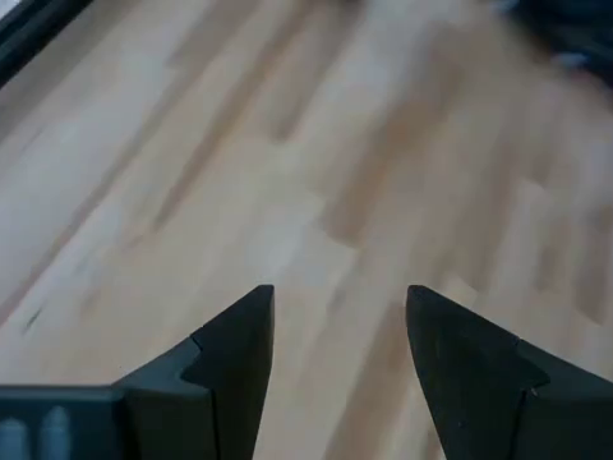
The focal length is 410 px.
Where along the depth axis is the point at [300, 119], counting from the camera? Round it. 35 cm
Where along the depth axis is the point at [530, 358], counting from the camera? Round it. 7 cm
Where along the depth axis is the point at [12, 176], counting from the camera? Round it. 26 cm
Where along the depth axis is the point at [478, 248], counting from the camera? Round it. 38 cm
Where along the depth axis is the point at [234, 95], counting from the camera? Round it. 33 cm
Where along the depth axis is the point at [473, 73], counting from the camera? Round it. 43 cm
